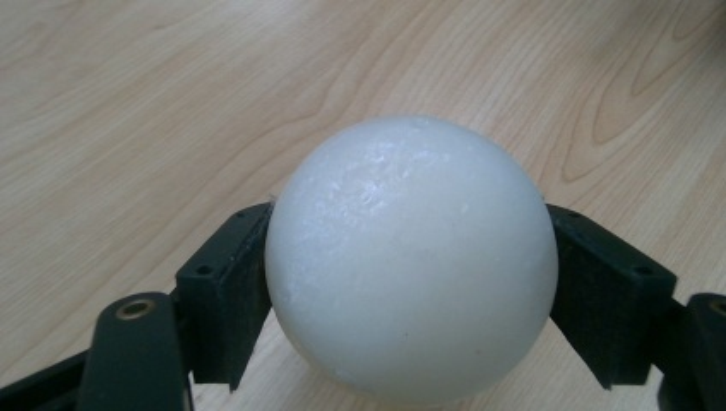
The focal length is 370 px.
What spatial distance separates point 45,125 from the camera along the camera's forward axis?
0.611 feet

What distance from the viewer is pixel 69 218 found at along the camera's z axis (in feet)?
0.556

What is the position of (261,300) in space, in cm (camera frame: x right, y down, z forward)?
(-2.3, 2.2, 8.4)

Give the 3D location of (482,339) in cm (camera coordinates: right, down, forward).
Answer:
(2.2, 2.5, 6.8)

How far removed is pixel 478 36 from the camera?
205 millimetres

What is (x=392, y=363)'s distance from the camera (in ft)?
0.222

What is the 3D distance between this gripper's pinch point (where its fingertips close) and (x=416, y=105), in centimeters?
9.8

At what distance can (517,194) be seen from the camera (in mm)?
75

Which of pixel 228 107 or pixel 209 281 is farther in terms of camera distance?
pixel 228 107

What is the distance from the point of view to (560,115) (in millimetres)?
187

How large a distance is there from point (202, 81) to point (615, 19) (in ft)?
0.762

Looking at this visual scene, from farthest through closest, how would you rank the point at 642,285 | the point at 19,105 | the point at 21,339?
the point at 19,105
the point at 21,339
the point at 642,285

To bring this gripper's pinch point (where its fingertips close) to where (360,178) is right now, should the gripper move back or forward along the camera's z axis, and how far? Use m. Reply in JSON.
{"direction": "back", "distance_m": 0.040}

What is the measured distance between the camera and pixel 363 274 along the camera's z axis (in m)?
0.068

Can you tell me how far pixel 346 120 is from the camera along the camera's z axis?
18.6 centimetres

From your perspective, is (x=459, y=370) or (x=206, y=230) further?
(x=206, y=230)

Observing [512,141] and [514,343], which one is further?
[512,141]

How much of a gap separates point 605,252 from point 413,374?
0.144ft

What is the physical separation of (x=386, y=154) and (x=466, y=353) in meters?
0.041

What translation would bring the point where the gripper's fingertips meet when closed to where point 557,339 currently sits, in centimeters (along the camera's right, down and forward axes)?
(6.9, 4.9, 3.8)

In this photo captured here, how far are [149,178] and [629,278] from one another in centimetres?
18.7

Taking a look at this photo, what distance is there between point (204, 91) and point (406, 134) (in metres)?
0.154

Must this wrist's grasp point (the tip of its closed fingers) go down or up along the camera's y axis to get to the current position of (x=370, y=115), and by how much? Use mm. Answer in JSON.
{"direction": "up", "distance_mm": 52}

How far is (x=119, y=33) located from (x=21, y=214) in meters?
0.110

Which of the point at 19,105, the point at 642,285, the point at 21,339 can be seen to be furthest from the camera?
the point at 19,105

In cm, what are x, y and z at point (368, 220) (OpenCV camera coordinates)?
(0.1, 0.3, 6.9)

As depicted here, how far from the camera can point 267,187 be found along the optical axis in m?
0.174
